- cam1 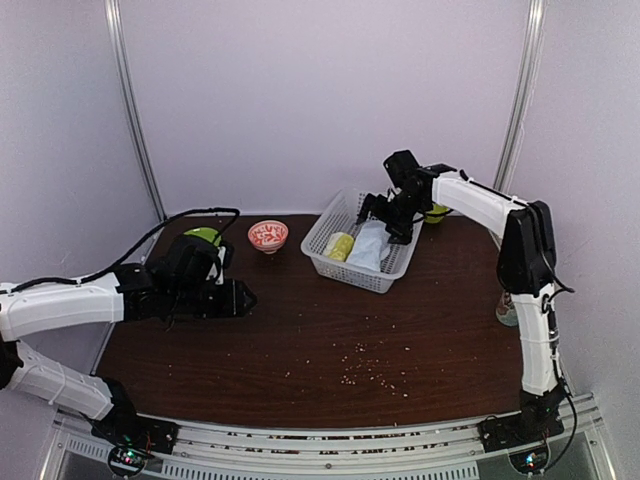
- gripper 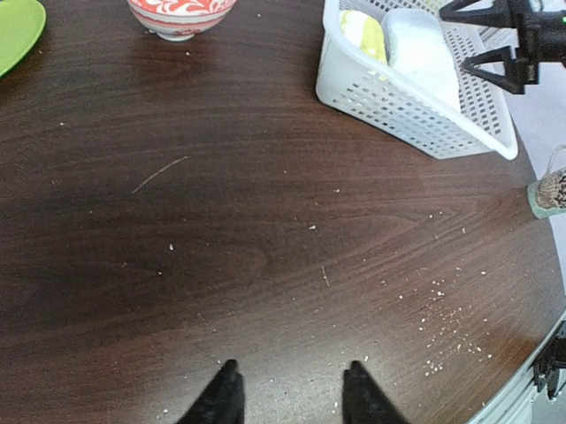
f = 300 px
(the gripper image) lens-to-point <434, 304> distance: 29.6 centimetres
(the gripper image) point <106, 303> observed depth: 18.3 centimetres
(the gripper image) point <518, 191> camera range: 45.2 centimetres
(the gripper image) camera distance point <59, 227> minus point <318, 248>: -7.8 centimetres
